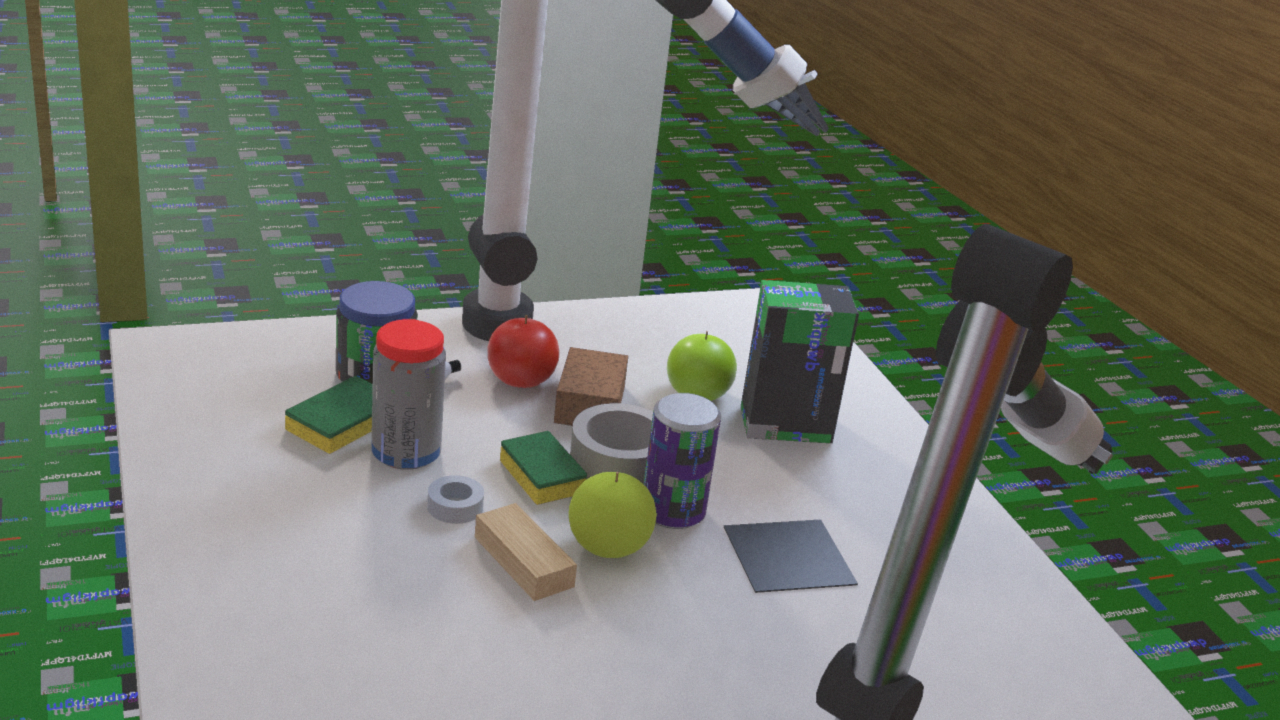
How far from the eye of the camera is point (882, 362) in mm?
3720

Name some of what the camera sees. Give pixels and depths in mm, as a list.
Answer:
- sponge (542, 466): 1497 mm
- box (589, 382): 1618 mm

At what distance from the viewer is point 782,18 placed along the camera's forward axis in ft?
18.067

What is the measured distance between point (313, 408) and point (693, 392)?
0.414 m

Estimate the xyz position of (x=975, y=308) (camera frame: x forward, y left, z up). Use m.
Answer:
(1.034, -0.233, 0.036)

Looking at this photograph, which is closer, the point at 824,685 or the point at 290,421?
the point at 824,685

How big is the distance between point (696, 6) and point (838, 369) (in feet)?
1.483

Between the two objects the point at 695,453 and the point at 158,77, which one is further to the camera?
the point at 158,77

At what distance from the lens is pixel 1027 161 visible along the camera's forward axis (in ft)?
14.467

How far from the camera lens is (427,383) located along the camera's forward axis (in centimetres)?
146.2

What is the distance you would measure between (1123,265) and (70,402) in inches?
107.83

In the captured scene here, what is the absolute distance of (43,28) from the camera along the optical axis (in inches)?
203.55

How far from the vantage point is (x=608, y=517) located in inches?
54.13

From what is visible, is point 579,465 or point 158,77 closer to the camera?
point 579,465

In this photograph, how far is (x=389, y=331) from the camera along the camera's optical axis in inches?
57.79

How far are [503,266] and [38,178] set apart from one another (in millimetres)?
2865

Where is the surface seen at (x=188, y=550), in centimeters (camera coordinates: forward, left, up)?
(136.2, 41.3, -17.4)

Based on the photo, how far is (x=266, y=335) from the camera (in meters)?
1.715
